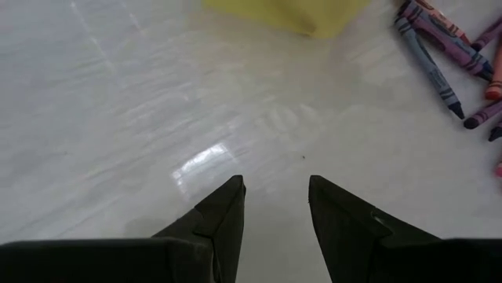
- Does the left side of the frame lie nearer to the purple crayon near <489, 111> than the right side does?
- No.
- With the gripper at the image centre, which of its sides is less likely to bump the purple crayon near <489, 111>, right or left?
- Left.
